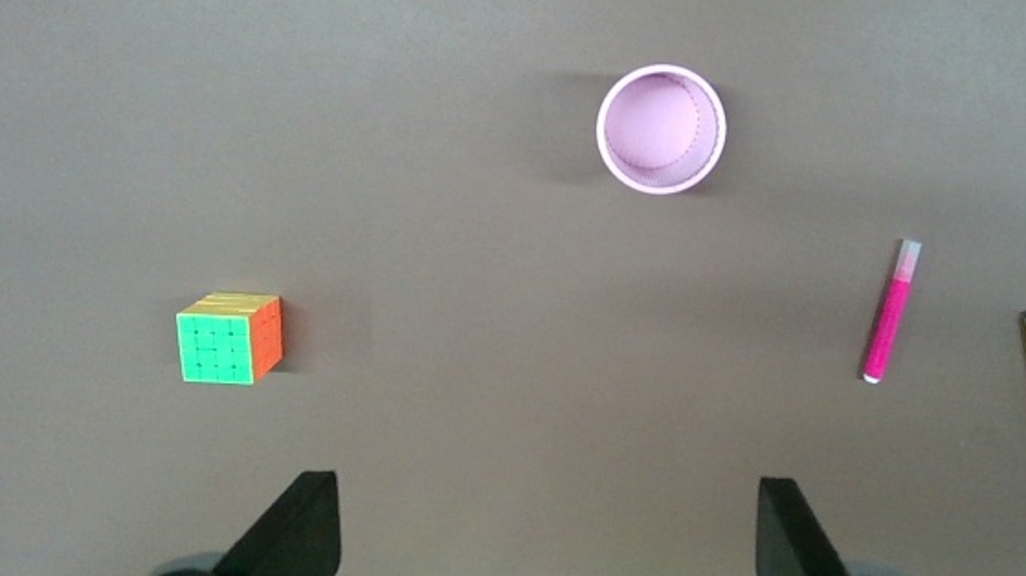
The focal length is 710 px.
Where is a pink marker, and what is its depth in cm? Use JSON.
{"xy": [907, 257], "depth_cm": 61.2}
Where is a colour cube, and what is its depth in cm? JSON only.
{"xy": [230, 334], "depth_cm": 57.5}
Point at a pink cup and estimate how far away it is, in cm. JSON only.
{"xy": [663, 120], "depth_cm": 58.6}
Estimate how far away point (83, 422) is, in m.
0.66
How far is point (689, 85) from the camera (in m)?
0.54
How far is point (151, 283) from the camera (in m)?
0.63
